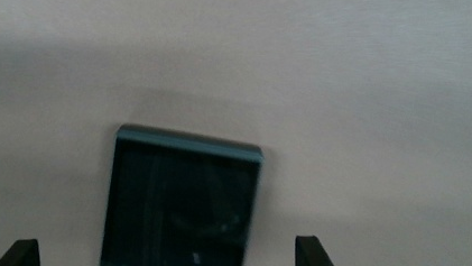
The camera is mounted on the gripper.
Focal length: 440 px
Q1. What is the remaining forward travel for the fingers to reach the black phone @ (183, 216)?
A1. 4.0 centimetres

